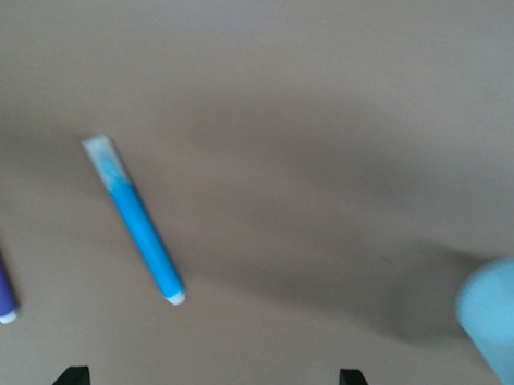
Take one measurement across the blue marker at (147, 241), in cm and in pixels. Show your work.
Actual span ≈ 13.6 cm
Edge pixels: (94, 137), (179, 303)
Span in pixels = √((179 − 94)² + (303 − 137)²) = 186 px
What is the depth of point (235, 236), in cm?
30.6
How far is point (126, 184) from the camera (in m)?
0.28
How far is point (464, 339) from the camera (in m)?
0.35
